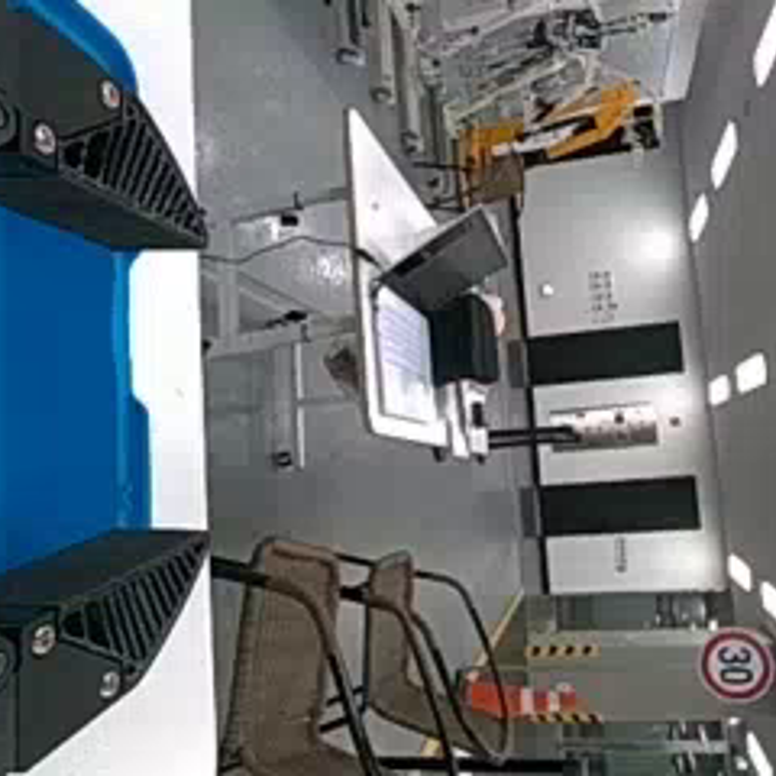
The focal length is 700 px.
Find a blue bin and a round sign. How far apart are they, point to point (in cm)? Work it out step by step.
Blue bin: at (1, 418), depth ≈ 37.5 cm
Round sign: at (735, 654), depth ≈ 447.5 cm
Gap across the image ≈ 271.5 cm
Depth gap = 447.5 - 37.5 = 410.0 cm
Straight-line distance = sqrt(gap across the image^2 + depth gap^2) = sqrt(271.5^2 + 410.0^2) = 491.7 cm
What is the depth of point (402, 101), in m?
4.58
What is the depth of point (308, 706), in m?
1.51
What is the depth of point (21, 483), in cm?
37.1
